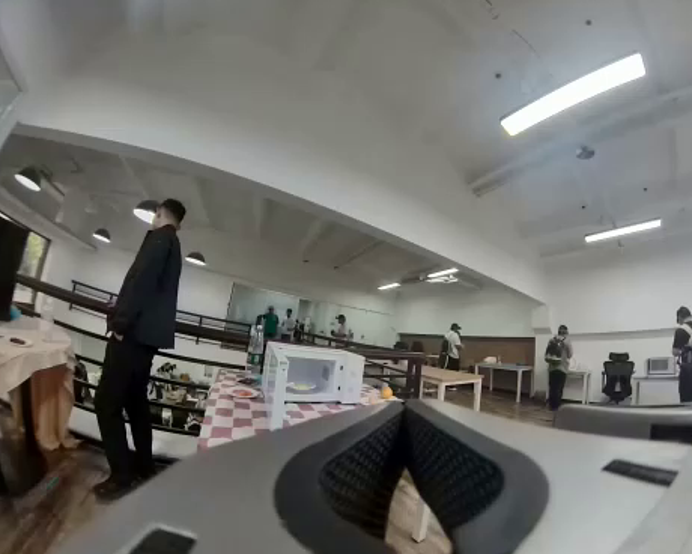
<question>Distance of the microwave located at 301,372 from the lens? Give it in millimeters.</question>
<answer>Roughly 1112 millimeters.</answer>
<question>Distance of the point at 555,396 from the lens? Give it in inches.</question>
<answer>Roughly 105.9 inches.</answer>
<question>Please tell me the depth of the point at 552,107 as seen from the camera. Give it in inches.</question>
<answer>Roughly 36.2 inches.</answer>
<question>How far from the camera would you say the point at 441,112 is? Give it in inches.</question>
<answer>Roughly 80.6 inches.</answer>
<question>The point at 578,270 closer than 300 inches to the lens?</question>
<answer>Yes.</answer>
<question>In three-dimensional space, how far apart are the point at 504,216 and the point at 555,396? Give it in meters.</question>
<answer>Roughly 3.514 meters.</answer>
